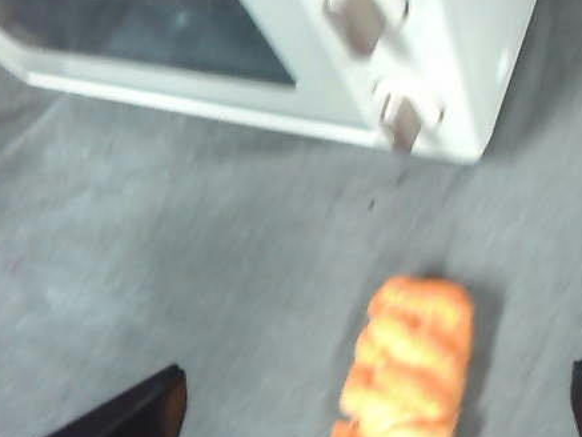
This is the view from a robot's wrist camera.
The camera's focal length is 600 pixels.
### How far are the fingers' ends from the bread at <404, 387>? Round it. Write numbers in words.
seven inches

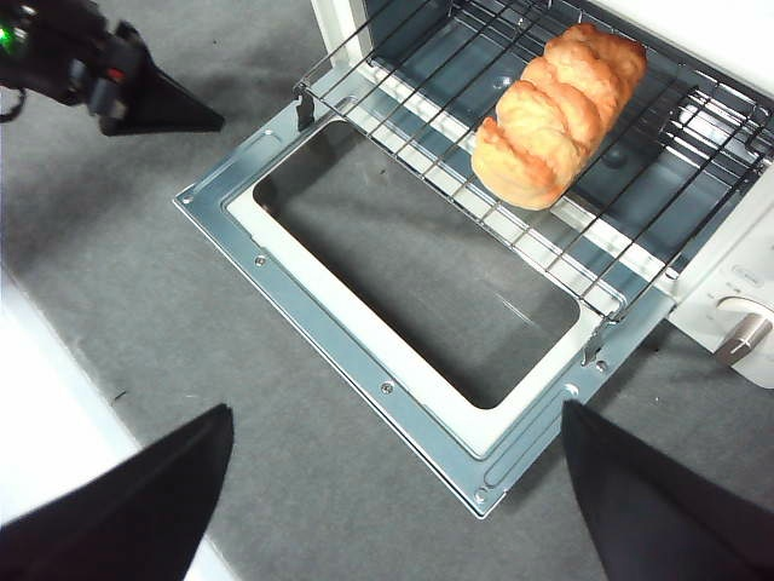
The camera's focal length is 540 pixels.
### How far are the fingers' ends from the bread at <569, 99>? Round it. Write numbers in words.
eight inches

